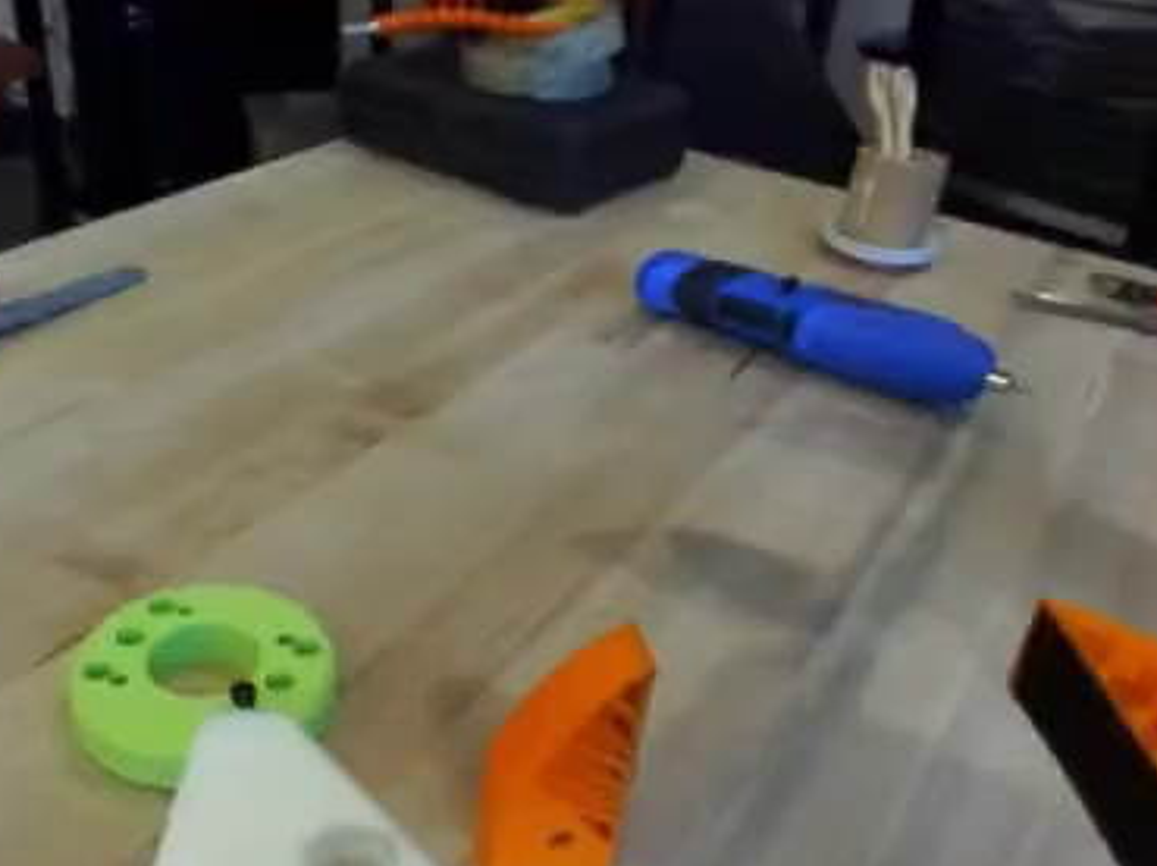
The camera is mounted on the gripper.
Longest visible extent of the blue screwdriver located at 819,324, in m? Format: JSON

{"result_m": 0.22}

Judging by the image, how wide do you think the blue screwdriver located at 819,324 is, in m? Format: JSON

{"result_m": 0.04}

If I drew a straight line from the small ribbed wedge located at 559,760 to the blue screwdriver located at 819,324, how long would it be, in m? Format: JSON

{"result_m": 0.39}

